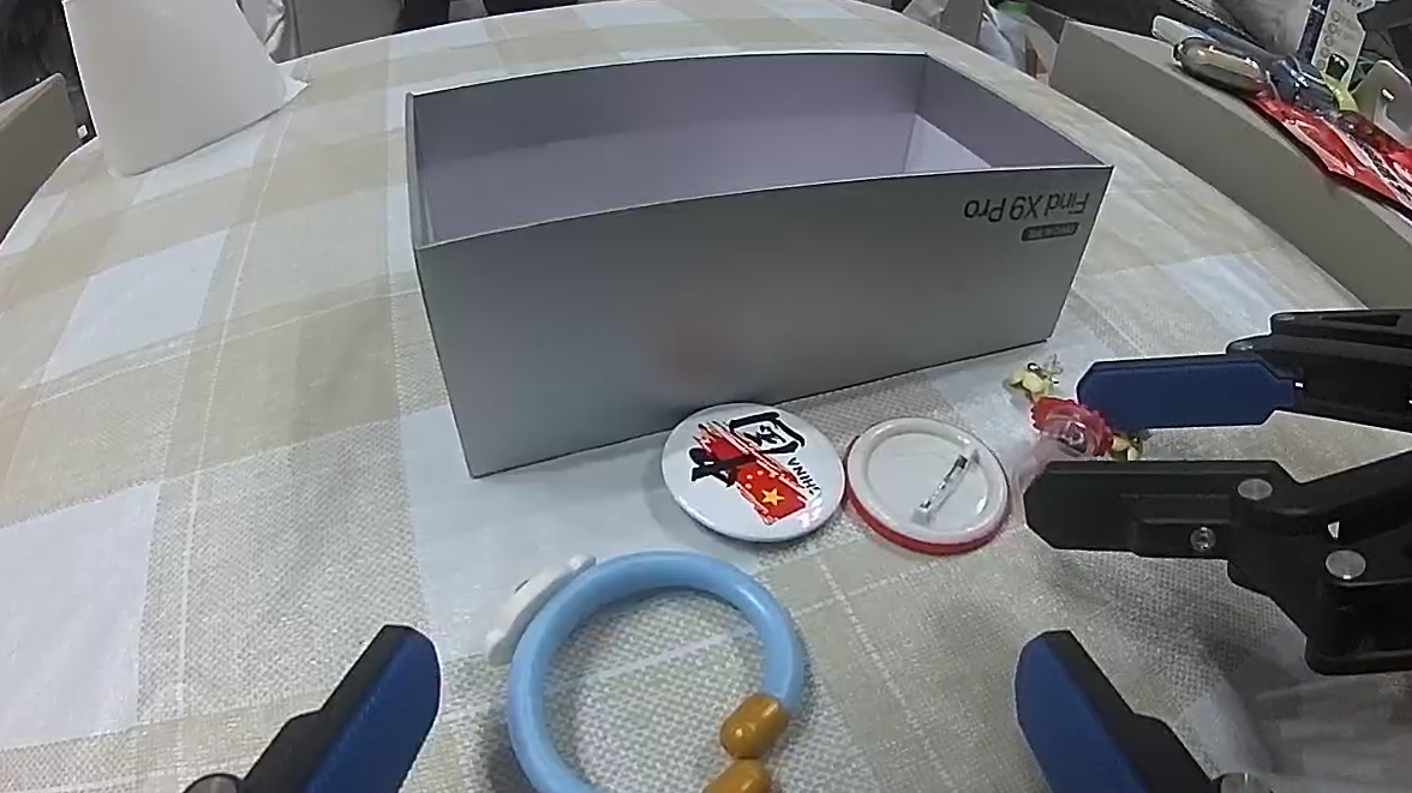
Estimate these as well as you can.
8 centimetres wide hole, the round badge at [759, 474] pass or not Yep
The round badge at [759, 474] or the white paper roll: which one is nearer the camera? The round badge
